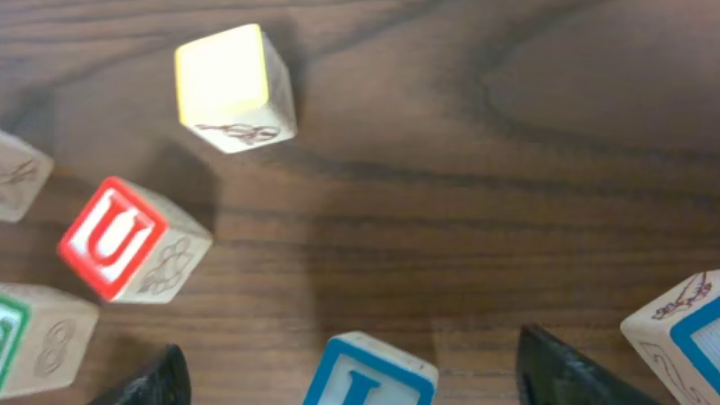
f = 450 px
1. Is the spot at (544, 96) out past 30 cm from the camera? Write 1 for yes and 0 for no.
0
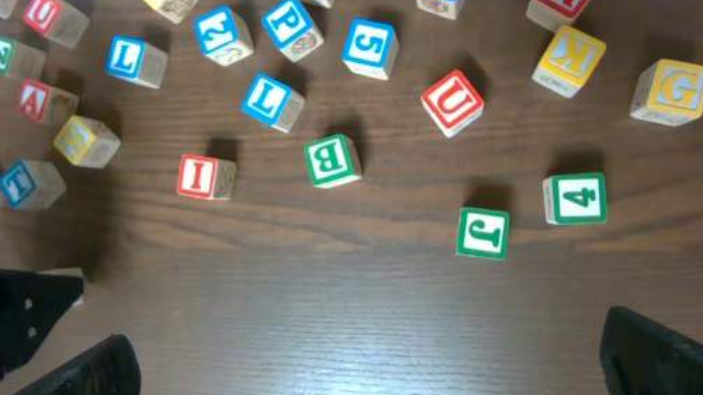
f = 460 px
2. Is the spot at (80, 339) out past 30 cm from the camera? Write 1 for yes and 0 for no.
1
